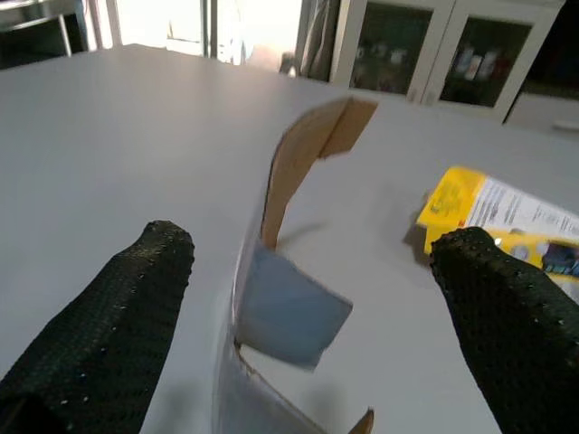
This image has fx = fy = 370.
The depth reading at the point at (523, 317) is 6.7 centimeters.
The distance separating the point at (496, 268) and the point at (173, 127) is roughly 43.0 centimeters.
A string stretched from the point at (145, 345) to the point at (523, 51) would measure 143.9 centimeters.
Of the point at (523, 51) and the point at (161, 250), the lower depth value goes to the point at (161, 250).
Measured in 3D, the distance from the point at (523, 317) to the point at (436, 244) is 3.4 centimeters.
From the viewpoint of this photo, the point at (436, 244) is 9.9 centimeters away.
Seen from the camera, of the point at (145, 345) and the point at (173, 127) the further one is the point at (173, 127).
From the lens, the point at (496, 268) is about 7.6 centimeters away.
